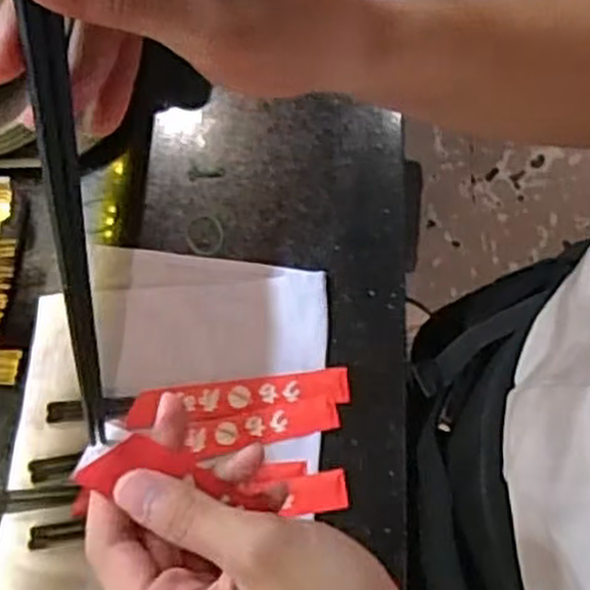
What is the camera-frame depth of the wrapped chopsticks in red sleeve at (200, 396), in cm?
59.0
